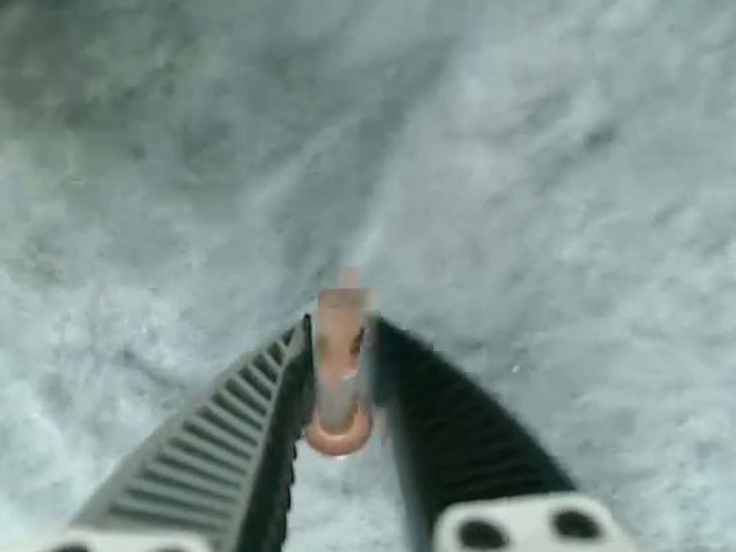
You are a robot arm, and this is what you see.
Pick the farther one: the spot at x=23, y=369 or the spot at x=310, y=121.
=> spot at x=23, y=369
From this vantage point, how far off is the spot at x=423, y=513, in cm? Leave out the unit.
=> 8.1
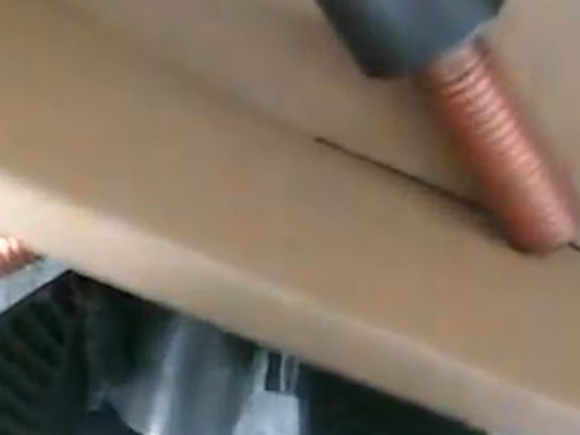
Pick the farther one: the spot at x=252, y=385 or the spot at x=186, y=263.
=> spot at x=252, y=385
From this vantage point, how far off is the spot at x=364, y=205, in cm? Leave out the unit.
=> 9.4
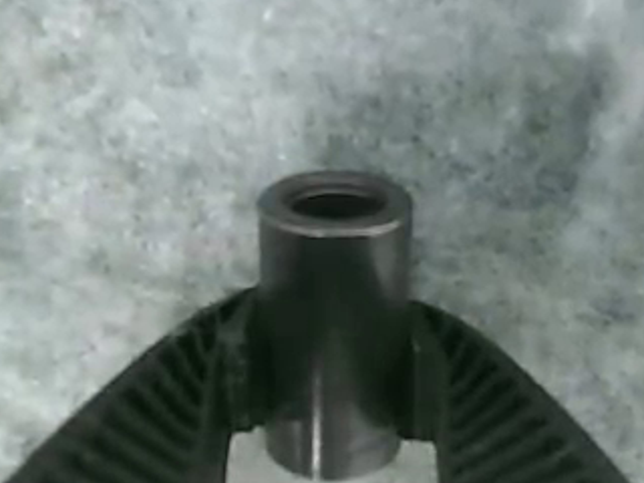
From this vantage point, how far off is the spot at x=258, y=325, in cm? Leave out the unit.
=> 11.9
